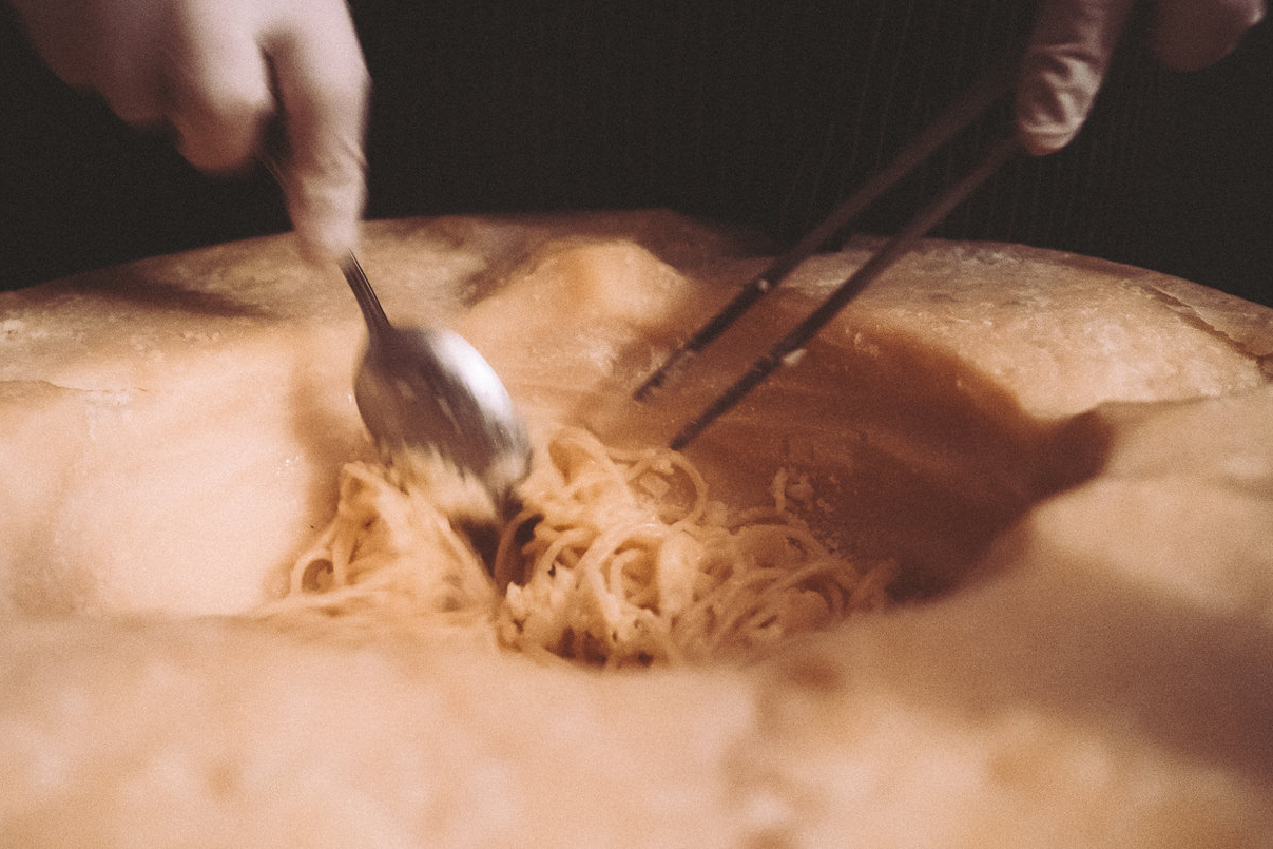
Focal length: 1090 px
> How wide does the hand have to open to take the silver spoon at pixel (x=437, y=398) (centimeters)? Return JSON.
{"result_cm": 4.0}
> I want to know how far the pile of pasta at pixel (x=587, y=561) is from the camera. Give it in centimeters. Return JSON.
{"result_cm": 30.3}
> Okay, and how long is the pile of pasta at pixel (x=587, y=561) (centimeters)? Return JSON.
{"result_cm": 16.9}
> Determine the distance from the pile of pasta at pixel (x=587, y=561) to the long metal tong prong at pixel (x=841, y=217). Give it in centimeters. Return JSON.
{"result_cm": 12.2}
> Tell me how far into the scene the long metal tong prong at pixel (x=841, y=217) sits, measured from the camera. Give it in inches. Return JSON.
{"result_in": 12.4}
